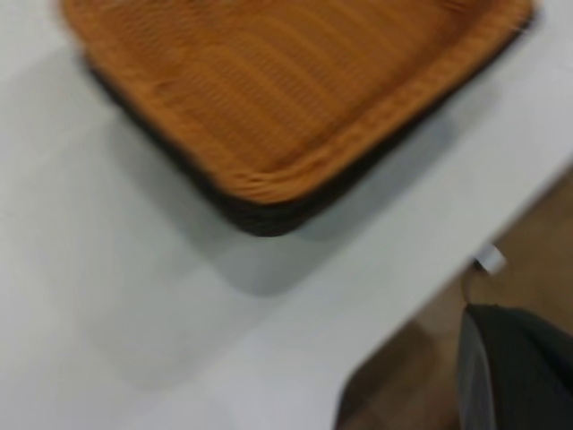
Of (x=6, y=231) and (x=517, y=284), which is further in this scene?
(x=517, y=284)

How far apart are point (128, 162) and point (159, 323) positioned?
139 mm

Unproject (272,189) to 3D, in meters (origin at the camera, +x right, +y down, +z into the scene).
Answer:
(-0.010, -0.016, 0.280)

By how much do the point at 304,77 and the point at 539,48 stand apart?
0.253 metres

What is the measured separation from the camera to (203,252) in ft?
1.389

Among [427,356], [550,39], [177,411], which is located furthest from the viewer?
[427,356]

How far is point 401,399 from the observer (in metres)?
1.030

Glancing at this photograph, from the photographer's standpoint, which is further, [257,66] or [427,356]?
[427,356]

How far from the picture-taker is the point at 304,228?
0.437 metres

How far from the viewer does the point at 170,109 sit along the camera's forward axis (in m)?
0.302

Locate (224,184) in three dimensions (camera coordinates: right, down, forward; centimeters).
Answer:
(-3.6, -2.0, 28.7)

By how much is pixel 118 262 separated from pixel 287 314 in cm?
13.3

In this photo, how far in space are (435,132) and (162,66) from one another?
236mm

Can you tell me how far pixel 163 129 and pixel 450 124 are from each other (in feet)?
0.923

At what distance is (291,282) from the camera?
1.370 feet

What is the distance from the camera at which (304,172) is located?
289 millimetres

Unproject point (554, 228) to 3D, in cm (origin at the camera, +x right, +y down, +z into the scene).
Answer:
(56.7, 1.6, 119.7)

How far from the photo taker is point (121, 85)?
0.313 m

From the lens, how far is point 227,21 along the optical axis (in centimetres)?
43.2

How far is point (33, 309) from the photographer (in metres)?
0.396

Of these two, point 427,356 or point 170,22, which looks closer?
point 170,22

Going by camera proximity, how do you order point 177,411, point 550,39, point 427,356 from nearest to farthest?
point 177,411 → point 550,39 → point 427,356

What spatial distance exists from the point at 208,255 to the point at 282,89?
0.458 feet
